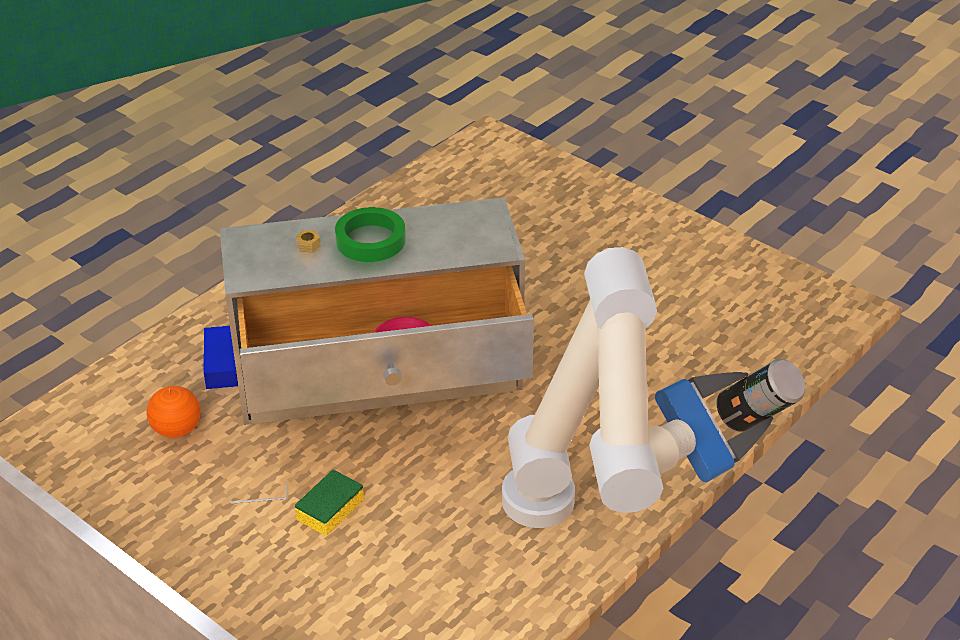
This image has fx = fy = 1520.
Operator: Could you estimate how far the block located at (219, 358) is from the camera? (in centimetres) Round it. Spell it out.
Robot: Two hundred forty-four centimetres
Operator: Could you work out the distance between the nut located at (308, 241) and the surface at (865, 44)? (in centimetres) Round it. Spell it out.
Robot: Two hundred ninety-seven centimetres
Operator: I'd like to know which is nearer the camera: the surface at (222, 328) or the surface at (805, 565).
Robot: The surface at (222, 328)
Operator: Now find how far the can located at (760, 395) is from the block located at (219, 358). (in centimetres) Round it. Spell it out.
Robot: Eighty-seven centimetres
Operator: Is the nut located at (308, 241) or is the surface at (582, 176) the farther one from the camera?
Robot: The surface at (582, 176)
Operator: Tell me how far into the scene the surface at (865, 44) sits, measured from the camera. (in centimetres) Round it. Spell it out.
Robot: Four hundred seventy-four centimetres
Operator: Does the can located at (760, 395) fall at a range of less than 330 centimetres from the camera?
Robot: Yes
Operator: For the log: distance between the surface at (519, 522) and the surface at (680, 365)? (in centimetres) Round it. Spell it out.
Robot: Forty-four centimetres
